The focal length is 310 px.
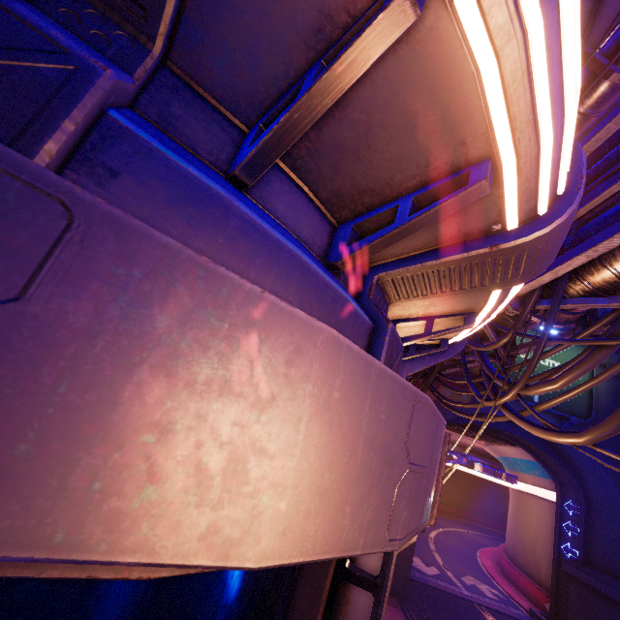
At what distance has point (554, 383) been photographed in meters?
5.11

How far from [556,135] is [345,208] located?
96 cm

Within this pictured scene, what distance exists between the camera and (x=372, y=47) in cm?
95

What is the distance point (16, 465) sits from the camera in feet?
1.80

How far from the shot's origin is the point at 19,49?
2.36 ft

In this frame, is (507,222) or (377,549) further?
(507,222)

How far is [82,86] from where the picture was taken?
0.78 meters

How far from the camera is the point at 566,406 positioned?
2102 centimetres

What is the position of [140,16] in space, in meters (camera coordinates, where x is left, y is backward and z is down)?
(0.54, -0.99, -0.94)

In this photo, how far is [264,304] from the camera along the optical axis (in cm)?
85

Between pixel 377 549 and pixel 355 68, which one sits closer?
pixel 355 68

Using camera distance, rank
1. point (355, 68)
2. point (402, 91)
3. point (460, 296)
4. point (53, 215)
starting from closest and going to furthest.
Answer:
point (53, 215) < point (355, 68) < point (402, 91) < point (460, 296)

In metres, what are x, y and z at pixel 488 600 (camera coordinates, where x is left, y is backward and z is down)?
(-12.76, -22.12, 20.71)

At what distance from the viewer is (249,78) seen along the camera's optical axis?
1.17 meters

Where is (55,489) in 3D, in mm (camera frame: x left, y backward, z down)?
(470, -573, 332)

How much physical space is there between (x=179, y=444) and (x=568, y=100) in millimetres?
1860

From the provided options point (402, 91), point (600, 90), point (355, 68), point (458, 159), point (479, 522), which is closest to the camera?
point (355, 68)

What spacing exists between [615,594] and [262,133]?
30.3 m

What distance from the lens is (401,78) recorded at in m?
1.13

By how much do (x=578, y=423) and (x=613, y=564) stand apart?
27.4ft

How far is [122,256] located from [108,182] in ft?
1.18

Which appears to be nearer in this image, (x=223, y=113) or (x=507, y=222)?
(x=223, y=113)

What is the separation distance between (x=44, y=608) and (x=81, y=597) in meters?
0.11
